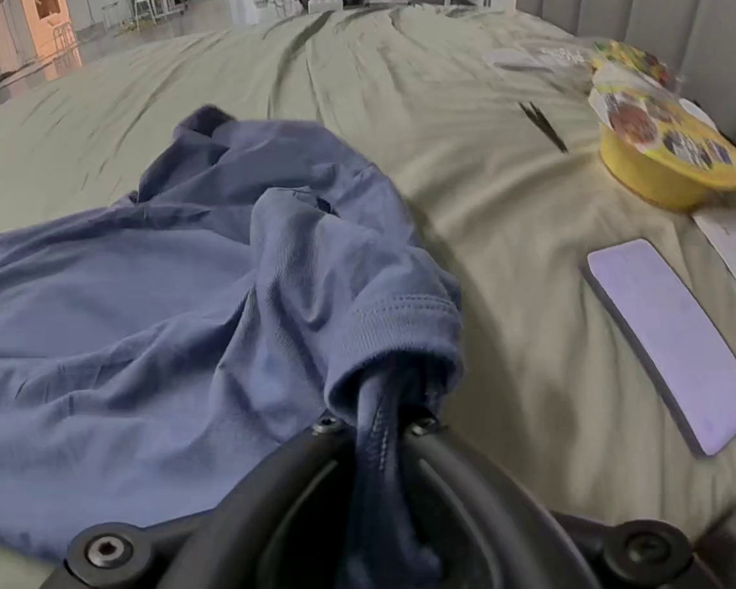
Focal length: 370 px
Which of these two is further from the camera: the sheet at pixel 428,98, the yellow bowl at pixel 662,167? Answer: The sheet
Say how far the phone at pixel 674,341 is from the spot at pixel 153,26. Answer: 229.5 in
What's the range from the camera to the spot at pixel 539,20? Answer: 26.9 in
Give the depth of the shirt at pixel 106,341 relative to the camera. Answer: 7.2 in
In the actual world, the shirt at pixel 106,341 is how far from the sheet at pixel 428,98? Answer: 15.8 in
